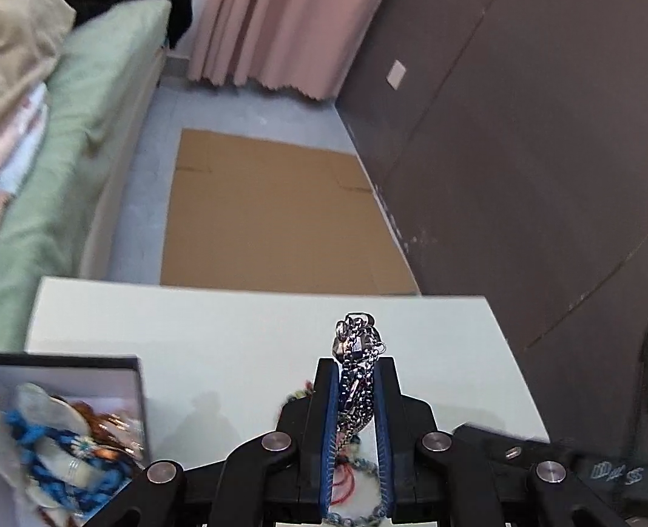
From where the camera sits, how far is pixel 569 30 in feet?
1.871

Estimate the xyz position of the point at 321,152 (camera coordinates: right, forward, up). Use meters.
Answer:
(-0.012, 1.363, 0.416)

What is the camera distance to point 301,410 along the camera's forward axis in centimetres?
9.2

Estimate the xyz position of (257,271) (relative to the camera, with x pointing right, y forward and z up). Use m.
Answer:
(-0.162, 0.901, -0.020)

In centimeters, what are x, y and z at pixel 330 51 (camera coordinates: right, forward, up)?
(1.2, 139.8, 89.2)

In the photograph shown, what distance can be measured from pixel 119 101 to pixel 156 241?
39.0 centimetres

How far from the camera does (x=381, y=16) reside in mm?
1331

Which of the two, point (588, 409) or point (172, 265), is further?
point (172, 265)

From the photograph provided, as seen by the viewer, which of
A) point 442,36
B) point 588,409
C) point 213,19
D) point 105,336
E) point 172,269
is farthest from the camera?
point 213,19

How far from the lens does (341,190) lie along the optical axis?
48.74 inches

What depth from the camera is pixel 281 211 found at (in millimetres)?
1070

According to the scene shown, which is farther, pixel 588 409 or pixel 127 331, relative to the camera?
pixel 588 409

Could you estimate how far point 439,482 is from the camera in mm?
66

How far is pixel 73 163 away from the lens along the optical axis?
1.169ft

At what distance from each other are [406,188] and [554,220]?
55.0cm

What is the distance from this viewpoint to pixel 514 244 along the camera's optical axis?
0.744m

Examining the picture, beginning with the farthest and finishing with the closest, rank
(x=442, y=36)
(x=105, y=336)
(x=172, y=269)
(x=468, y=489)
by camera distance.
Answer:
(x=442, y=36)
(x=172, y=269)
(x=105, y=336)
(x=468, y=489)

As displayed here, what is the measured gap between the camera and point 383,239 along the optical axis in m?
1.144

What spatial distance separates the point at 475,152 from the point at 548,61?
1.009ft

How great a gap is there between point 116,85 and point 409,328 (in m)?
0.589

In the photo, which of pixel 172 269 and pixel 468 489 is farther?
pixel 172 269

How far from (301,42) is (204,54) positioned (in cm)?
40.5

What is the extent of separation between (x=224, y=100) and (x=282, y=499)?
158.8 centimetres
